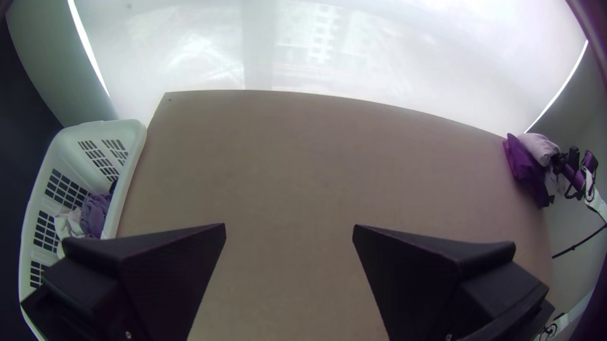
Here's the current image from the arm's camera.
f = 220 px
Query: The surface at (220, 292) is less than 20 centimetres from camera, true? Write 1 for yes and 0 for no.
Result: 0
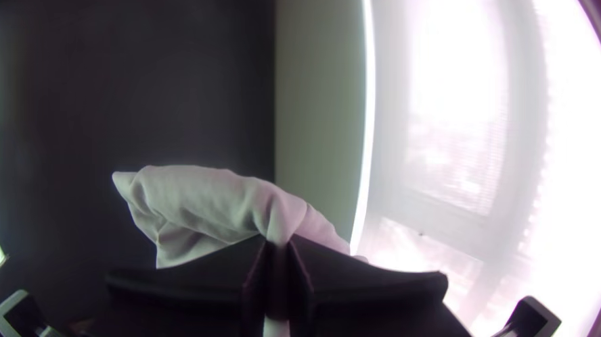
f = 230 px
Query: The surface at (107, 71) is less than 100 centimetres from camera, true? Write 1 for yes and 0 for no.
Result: 1
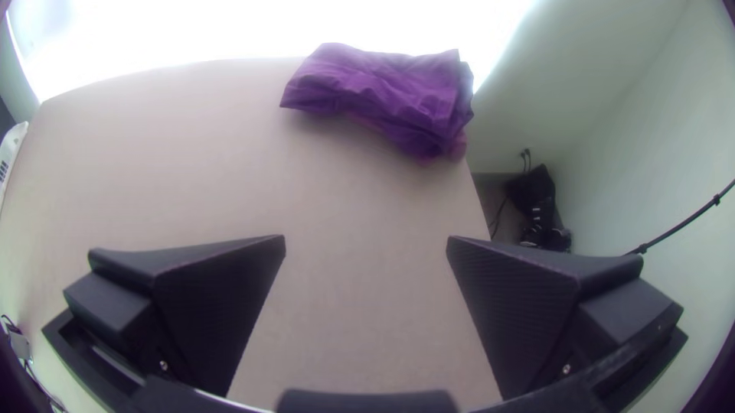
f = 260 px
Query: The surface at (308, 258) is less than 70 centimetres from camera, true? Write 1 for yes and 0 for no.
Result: 1
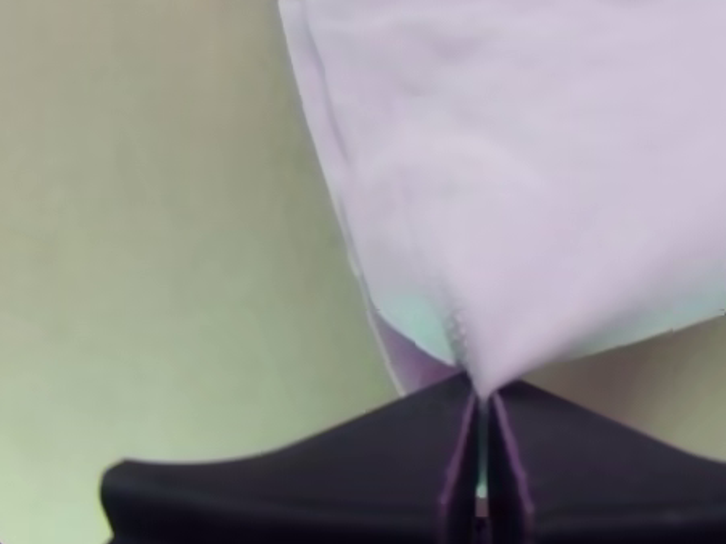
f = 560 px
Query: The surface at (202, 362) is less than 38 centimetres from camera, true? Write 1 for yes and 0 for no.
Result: 1
